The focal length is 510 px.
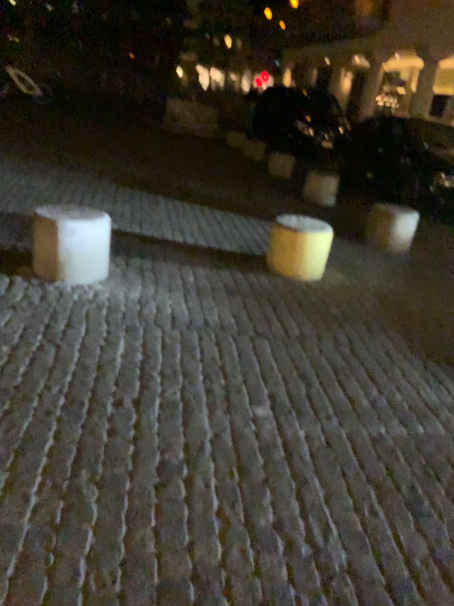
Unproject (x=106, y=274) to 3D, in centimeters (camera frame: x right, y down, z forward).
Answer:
(-85, -15, 361)

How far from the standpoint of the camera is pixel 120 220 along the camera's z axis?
4898 mm

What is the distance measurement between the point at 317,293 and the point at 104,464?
253 cm

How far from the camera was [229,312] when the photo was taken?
3.43 metres

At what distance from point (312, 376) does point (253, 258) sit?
78.3 inches

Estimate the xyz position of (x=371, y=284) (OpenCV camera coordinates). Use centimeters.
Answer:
(128, -11, 448)

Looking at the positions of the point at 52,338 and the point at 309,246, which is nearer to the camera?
the point at 52,338

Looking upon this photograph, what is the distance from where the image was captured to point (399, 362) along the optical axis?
3.11m

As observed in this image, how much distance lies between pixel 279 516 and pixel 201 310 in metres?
1.80

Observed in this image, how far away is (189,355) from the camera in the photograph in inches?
109

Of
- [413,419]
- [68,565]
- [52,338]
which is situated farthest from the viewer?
[52,338]

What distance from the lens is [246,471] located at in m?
1.96

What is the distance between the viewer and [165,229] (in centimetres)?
486

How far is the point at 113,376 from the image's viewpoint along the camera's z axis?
2447 millimetres

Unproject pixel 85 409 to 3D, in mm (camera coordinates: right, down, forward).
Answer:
(-601, 481, 2166)

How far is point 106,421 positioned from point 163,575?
0.76 meters

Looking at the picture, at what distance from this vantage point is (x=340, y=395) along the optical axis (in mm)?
2609

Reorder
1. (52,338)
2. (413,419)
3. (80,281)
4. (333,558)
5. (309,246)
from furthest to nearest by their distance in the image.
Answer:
(309,246), (80,281), (52,338), (413,419), (333,558)

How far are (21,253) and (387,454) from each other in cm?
290

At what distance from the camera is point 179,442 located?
206cm

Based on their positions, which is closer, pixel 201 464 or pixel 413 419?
pixel 201 464

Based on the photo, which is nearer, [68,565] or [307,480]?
[68,565]

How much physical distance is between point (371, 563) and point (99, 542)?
87 cm
